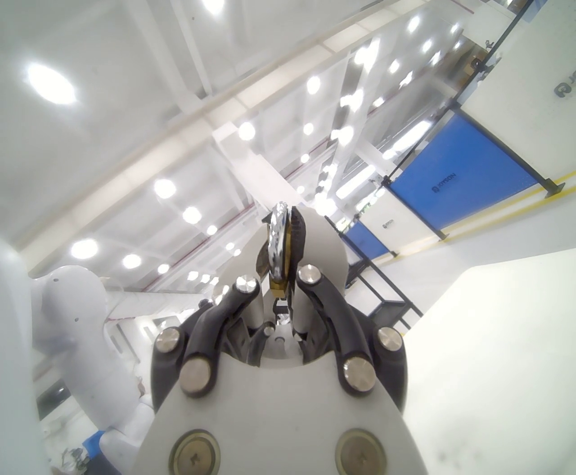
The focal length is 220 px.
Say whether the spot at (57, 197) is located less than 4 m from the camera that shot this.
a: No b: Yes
b: Yes
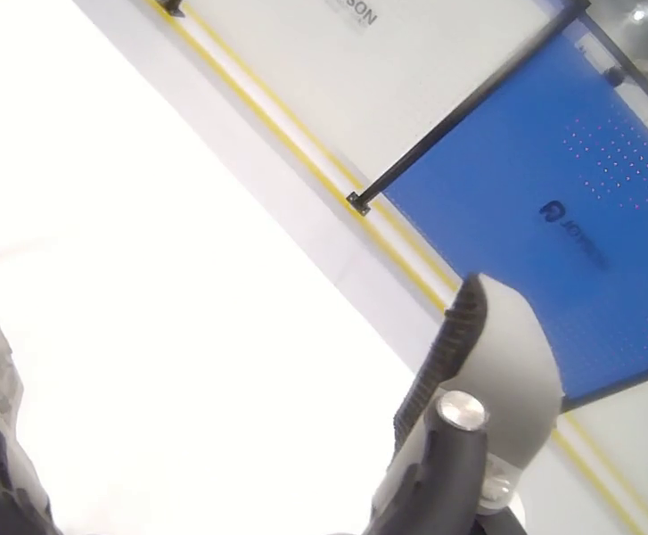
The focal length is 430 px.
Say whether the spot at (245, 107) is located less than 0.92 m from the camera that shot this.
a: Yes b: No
b: No
